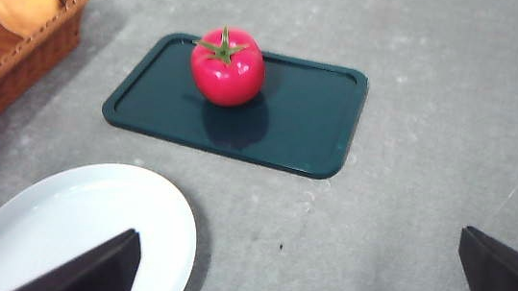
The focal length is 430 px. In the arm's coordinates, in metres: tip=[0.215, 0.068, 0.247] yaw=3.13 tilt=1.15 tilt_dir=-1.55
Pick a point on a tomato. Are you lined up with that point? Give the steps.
Tomato: at (227, 62)
Going straight down, the gripper lands: below the image
Offset right in the image ≈ -0.082 m
Offset up in the image ≈ 0.292 m
Image right, in the arm's axes = (cos(yaw), sin(yaw)) = (cos(3.13), sin(3.13)) = (-1.000, 0.012)
Image up, in the arm's axes = (-sin(yaw), cos(yaw)) = (-0.012, -1.000)
Move = offset right * image right + offset up * image up = -0.082 * (-1.000, 0.012) + 0.292 * (-0.012, -1.000) = (0.078, -0.293) m
Goal = tip + move = (0.215, 0.068) + (0.078, -0.293) = (0.293, -0.225) m
Length of the move = sqrt(0.078^2 + (-0.293)^2) = 0.303 m
Lined up (within 0.02 m)? 0.303 >= 0.02, so no
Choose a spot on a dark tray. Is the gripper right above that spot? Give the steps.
Dark tray: at (295, 129)
Going straight down, the gripper lands: below the image
Offset right in the image ≈ -0.017 m
Offset up in the image ≈ 0.259 m
Image right, in the arm's axes = (cos(yaw), sin(yaw)) = (cos(3.13), sin(3.13)) = (-1.000, 0.012)
Image up, in the arm's axes = (-sin(yaw), cos(yaw)) = (-0.012, -1.000)
Move = offset right * image right + offset up * image up = -0.017 * (-1.000, 0.012) + 0.259 * (-0.012, -1.000) = (0.014, -0.259) m
Goal = tip + move = (0.215, 0.068) + (0.014, -0.259) = (0.229, -0.191) m
Length of the move = sqrt(0.014^2 + (-0.259)^2) = 0.259 m
Lined up (within 0.02 m)? 0.259 >= 0.02, so no
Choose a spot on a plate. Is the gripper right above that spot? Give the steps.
Plate: at (71, 211)
Going straight down, the gripper lands: below the image
Offset right in the image ≈ -0.214 m
Offset up in the image ≈ 0.157 m
Image right, in the arm's axes = (cos(yaw), sin(yaw)) = (cos(3.13), sin(3.13)) = (-1.000, 0.012)
Image up, in the arm's axes = (-sin(yaw), cos(yaw)) = (-0.012, -1.000)
Move = offset right * image right + offset up * image up = -0.214 * (-1.000, 0.012) + 0.157 * (-0.012, -1.000) = (0.212, -0.160) m
Goal = tip + move = (0.215, 0.068) + (0.212, -0.160) = (0.427, -0.092) m
Length of the move = sqrt(0.212^2 + (-0.160)^2) = 0.266 m
Lined up (within 0.02 m)? 0.266 >= 0.02, so no
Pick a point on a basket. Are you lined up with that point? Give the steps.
Basket: at (17, 61)
Going straight down, the gripper lands: below the image
Offset right in the image ≈ -0.296 m
Offset up in the image ≈ 0.298 m
Image right, in the arm's axes = (cos(yaw), sin(yaw)) = (cos(3.13), sin(3.13)) = (-1.000, 0.012)
Image up, in the arm's axes = (-sin(yaw), cos(yaw)) = (-0.012, -1.000)
Move = offset right * image right + offset up * image up = -0.296 * (-1.000, 0.012) + 0.298 * (-0.012, -1.000) = (0.292, -0.302) m
Goal = tip + move = (0.215, 0.068) + (0.292, -0.302) = (0.507, -0.234) m
Length of the move = sqrt(0.292^2 + (-0.302)^2) = 0.420 m
Lined up (within 0.02 m)? 0.420 >= 0.02, so no
